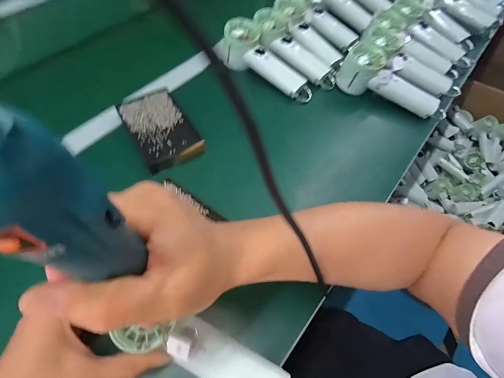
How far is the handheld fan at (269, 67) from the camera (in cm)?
49.2
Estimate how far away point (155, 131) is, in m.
0.415
